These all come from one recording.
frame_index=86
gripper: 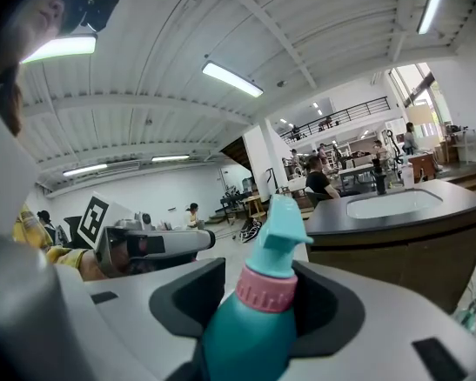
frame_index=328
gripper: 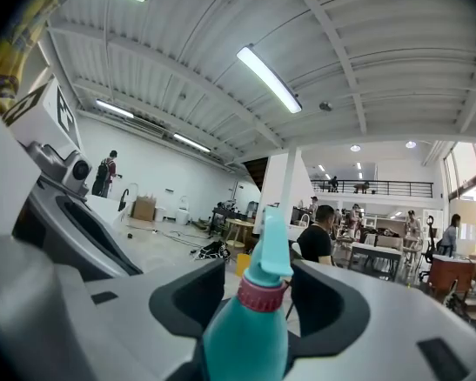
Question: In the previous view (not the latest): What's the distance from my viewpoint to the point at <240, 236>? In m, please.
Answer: 2.78 m.

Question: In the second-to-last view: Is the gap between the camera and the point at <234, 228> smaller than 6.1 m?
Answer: Yes.

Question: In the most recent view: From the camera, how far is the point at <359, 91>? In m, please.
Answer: 1.05 m.

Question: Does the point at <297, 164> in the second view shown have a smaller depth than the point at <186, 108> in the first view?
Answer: No.

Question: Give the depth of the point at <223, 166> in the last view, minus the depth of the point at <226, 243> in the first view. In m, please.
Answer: 2.56 m.

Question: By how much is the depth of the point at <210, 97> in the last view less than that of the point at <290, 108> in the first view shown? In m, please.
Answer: 0.51 m.

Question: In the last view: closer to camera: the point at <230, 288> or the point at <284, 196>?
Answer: The point at <230, 288>.

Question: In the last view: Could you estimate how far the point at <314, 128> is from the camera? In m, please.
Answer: 2.34 m.

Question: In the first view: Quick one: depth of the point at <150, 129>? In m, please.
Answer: 2.70 m.

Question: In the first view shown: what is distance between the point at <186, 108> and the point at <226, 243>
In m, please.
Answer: 2.83 m.

